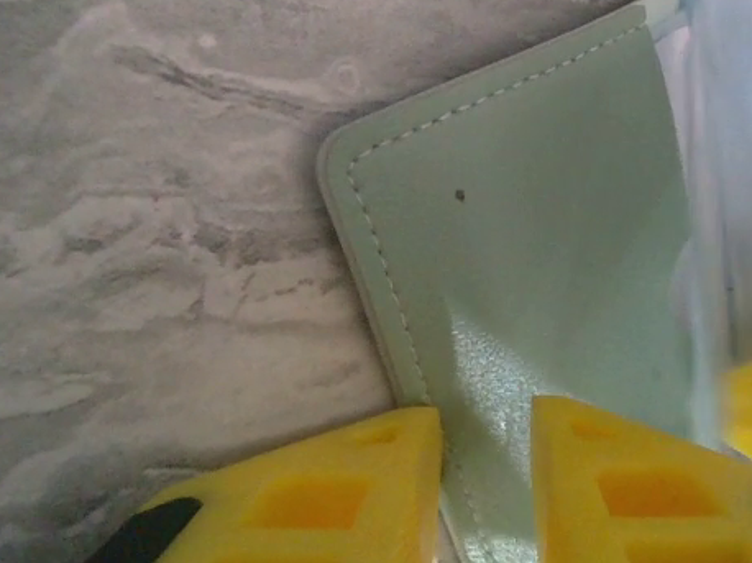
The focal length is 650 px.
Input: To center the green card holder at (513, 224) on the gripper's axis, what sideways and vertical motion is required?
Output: Right 0.2 inches, up 0.9 inches.
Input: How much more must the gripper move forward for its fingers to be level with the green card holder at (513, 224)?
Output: Roughly 0.8 inches.
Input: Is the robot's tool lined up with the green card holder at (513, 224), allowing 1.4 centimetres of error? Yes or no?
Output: no
